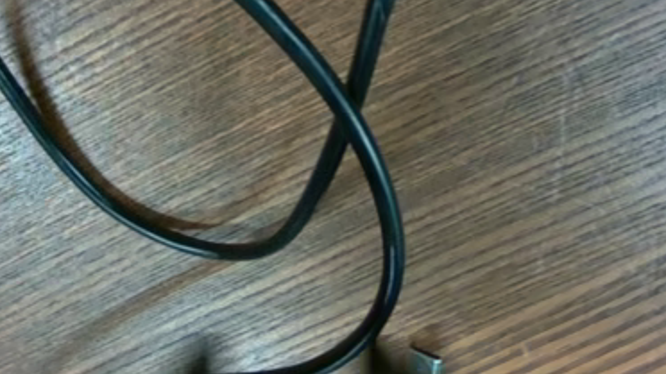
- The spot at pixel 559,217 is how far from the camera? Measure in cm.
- 12.8 centimetres
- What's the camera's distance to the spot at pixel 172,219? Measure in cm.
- 12.3 centimetres
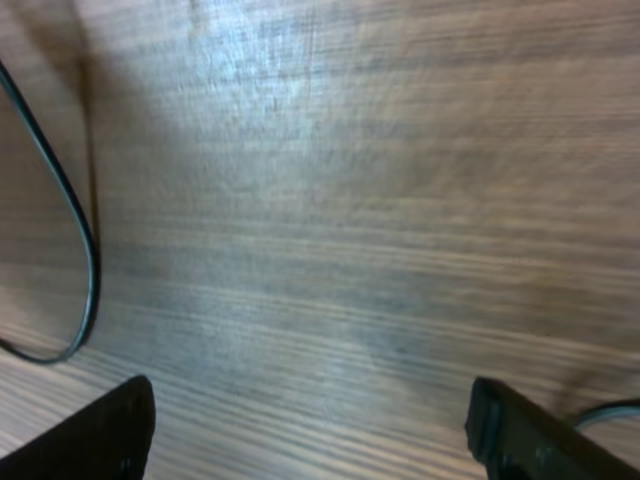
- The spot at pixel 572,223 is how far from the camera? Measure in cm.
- 9.6 centimetres
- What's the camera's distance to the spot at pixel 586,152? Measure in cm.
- 9.1 centimetres
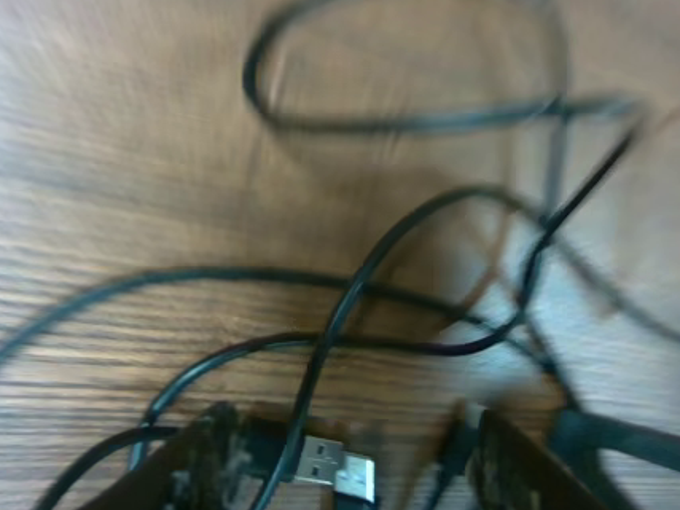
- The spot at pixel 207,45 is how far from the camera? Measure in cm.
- 13.3 centimetres
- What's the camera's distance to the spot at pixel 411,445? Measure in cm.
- 16.9 centimetres
